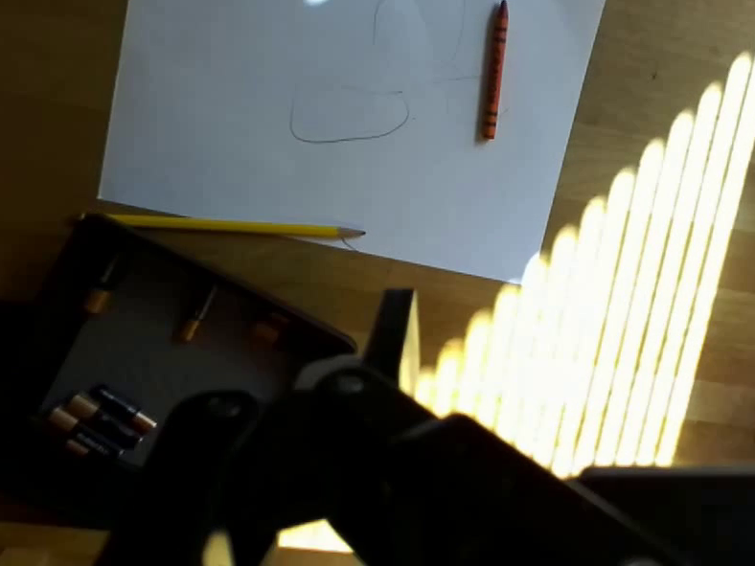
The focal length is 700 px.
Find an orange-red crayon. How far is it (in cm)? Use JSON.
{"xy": [495, 74], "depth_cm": 44.8}
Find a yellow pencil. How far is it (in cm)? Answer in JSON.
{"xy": [242, 226], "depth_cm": 44.1}
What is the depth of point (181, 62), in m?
0.424
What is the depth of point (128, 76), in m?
0.422
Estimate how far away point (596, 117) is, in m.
0.468
